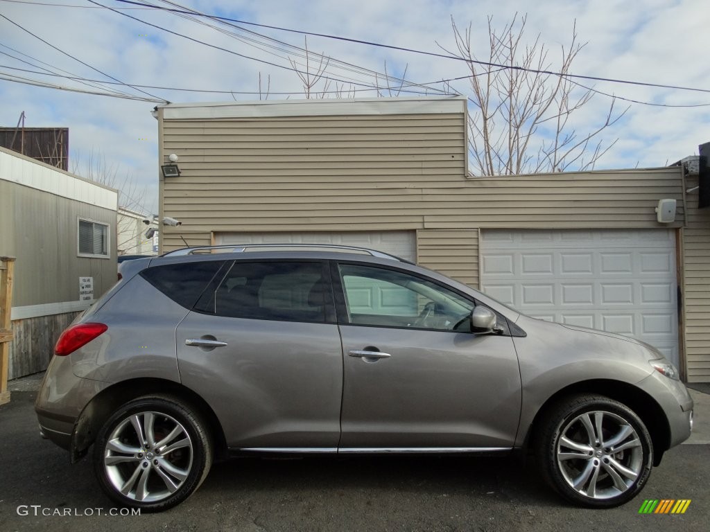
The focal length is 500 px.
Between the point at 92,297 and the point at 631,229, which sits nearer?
the point at 631,229

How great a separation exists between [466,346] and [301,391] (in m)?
1.11

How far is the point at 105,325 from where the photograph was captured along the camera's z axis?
128 inches

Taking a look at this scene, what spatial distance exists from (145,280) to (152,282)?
0.17ft

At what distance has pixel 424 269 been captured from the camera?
11.8 ft

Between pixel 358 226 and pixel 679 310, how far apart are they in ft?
15.5

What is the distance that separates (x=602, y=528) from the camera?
3.02 m

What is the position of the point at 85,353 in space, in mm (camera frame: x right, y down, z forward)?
(-1742, 567, 3209)

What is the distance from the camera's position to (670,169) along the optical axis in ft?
23.4

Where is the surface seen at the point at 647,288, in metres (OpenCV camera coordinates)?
(4.20, 0.32, 7.14)

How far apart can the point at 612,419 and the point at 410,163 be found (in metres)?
4.79

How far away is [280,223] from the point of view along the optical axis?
23.8 feet

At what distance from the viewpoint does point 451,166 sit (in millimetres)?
7211

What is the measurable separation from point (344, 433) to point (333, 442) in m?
0.10

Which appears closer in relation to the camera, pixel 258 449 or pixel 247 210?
pixel 258 449

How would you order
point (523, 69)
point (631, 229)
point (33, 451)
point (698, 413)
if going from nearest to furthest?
point (33, 451) → point (698, 413) → point (631, 229) → point (523, 69)

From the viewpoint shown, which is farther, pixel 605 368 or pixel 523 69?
pixel 523 69

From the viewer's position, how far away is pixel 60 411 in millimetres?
3188

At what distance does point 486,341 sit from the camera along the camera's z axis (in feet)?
10.7

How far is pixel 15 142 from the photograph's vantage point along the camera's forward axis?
562 inches

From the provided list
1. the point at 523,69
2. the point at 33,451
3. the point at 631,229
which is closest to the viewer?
the point at 33,451

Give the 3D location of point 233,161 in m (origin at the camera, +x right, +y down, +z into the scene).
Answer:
(-1.80, -1.54, 7.34)

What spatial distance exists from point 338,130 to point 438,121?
1479mm
